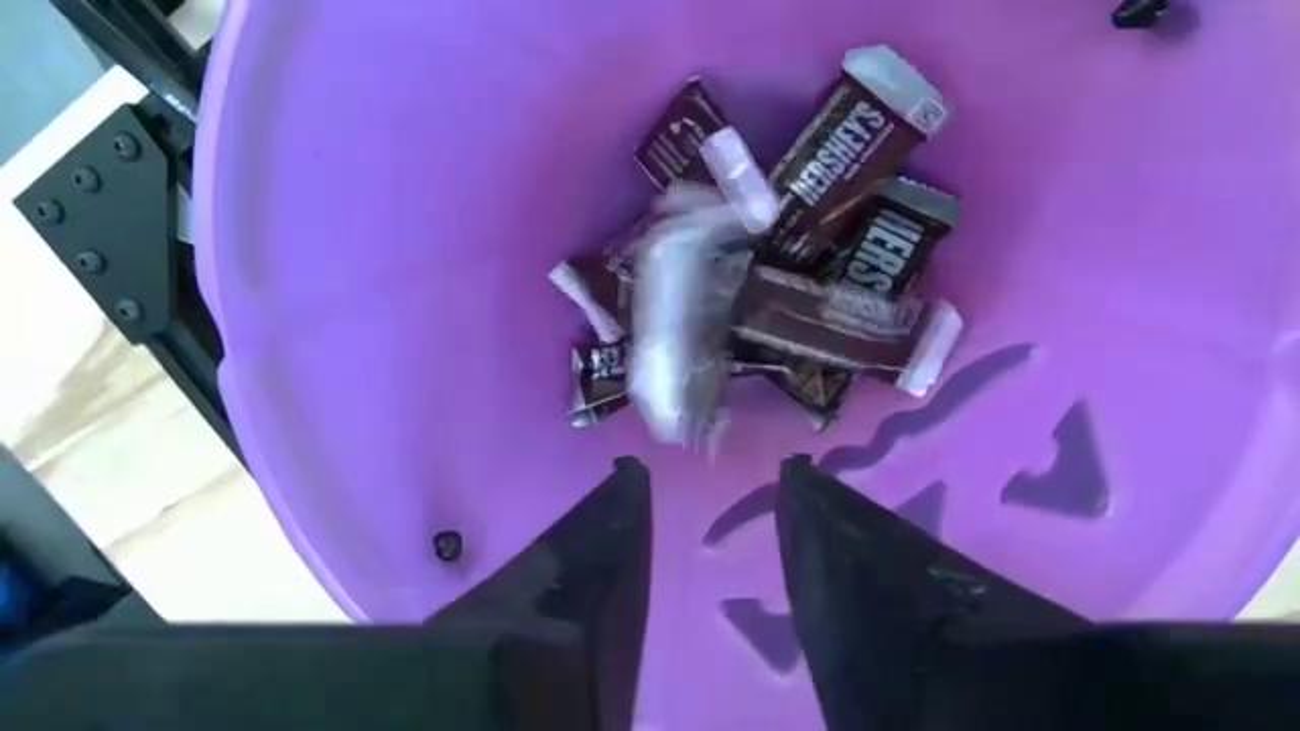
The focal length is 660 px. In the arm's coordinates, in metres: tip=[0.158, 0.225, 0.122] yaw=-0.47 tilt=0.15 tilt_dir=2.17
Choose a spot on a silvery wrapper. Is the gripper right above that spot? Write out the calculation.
Silvery wrapper: at (693, 252)
Spot straight below the gripper: (731, 355)
Gap right in the image ≈ -0.011 m
Gap up in the image ≈ 0.030 m
Image right, in the arm's axes = (cos(yaw), sin(yaw)) = (cos(-0.47), sin(-0.47)) = (0.892, -0.453)
Image up, in the arm's axes = (-sin(yaw), cos(yaw)) = (0.453, 0.892)
Move = gap right × image right + gap up × image up = -0.011 × (0.892, -0.453) + 0.030 × (0.453, 0.892) = (0.004, 0.032) m
Goal = tip + move = (0.158, 0.225) + (0.004, 0.032) = (0.162, 0.257) m
Length of the move = √(0.004² + 0.032²) = 0.032 m
Lined up (within 0.02 m)? 0.032 ≥ 0.02, so no
